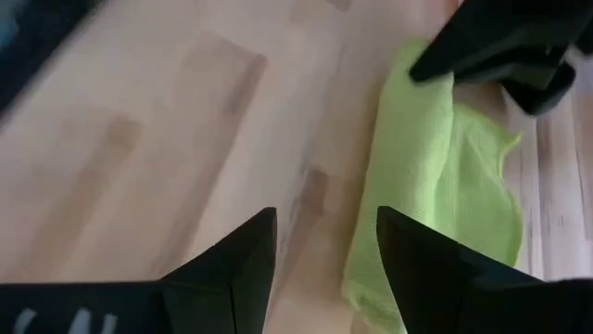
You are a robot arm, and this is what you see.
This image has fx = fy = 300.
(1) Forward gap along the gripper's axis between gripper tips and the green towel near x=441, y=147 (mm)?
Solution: 61 millimetres
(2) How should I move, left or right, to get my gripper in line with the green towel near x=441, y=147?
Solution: right
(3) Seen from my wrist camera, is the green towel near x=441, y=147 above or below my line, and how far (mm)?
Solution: 8 millimetres up
